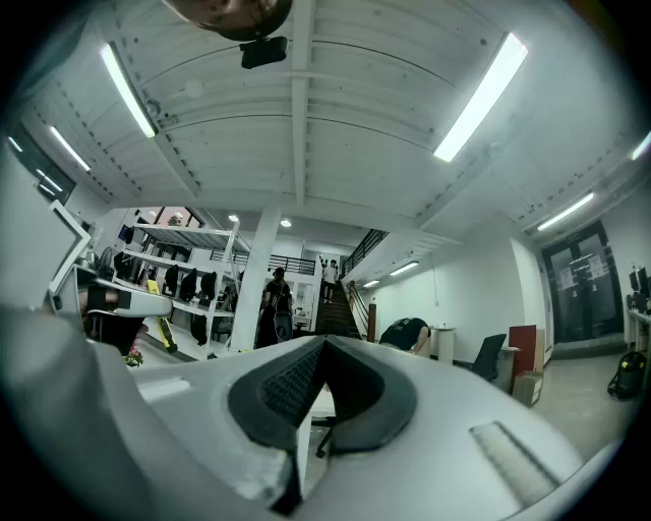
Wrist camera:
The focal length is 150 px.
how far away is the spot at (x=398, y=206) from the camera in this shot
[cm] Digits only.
221.3
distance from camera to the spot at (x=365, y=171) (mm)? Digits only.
1725
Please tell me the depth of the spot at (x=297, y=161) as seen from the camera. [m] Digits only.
1.507
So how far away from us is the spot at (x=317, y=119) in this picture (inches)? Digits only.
46.4
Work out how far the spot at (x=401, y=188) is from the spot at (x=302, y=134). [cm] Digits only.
143.0
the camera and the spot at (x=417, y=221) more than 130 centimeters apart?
yes
